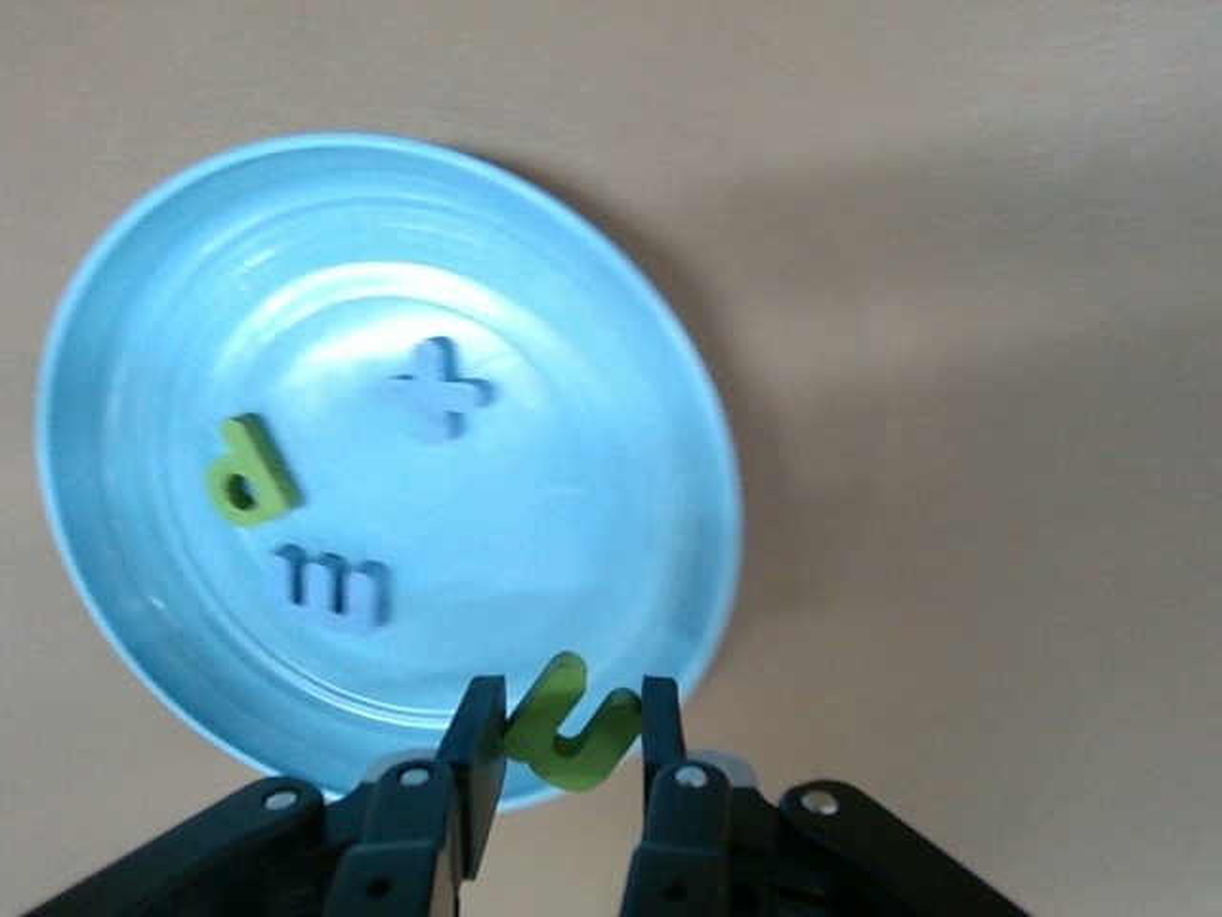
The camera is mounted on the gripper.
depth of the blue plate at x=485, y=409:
21.4 centimeters.
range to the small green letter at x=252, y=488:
22.6 centimeters.
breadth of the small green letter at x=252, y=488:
2.4 centimeters.
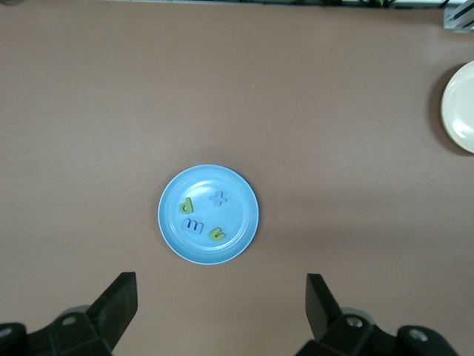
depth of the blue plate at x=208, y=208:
58.9 centimeters.
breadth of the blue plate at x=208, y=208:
19.9 centimeters.
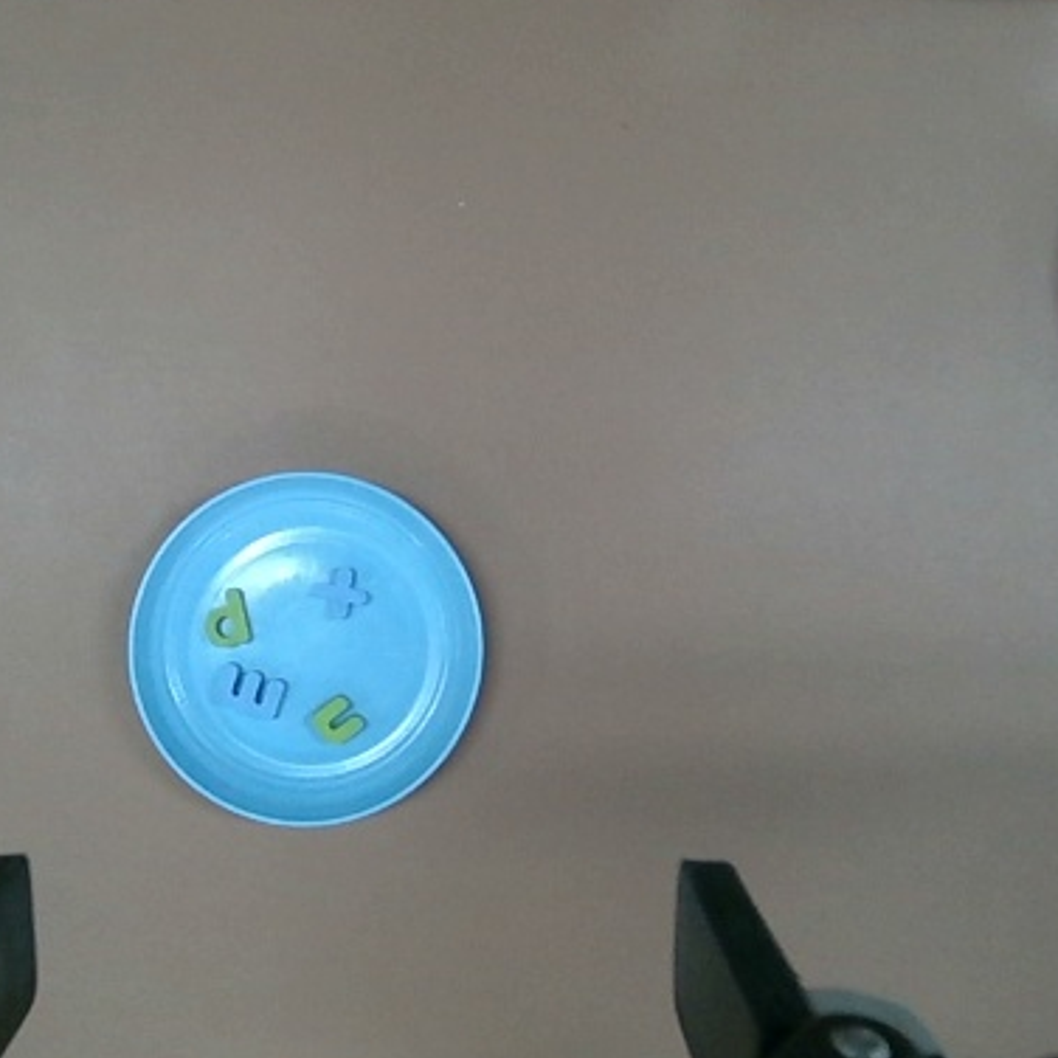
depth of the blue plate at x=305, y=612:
63.5 centimeters.
